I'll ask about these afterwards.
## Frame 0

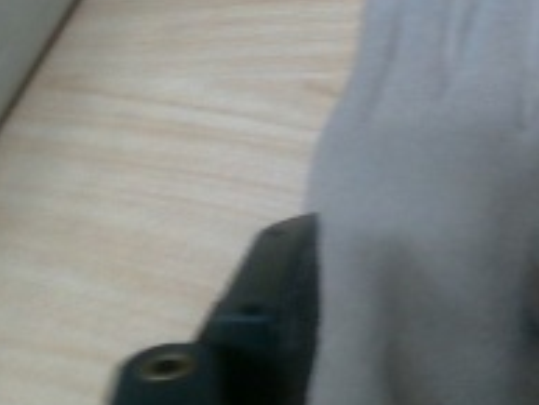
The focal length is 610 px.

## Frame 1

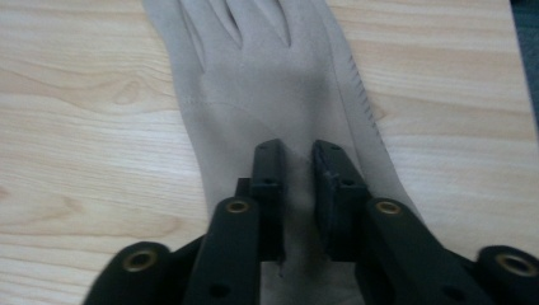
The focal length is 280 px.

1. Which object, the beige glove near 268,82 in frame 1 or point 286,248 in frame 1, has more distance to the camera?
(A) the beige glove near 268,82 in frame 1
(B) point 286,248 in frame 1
A
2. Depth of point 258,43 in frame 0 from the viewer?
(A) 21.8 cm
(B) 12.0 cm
A
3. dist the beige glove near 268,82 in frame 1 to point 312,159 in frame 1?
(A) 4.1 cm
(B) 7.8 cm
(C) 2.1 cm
A
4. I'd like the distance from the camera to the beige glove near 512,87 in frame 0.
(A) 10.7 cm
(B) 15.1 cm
B
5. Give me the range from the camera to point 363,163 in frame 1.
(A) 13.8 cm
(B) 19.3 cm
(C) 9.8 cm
C
